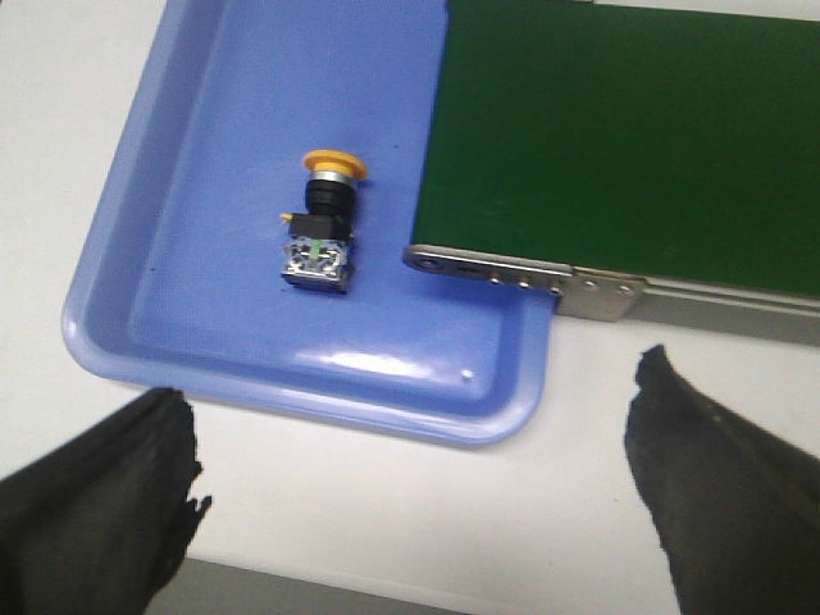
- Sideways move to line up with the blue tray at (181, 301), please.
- Left by 131 mm.
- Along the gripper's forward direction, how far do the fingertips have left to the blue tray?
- 249 mm.
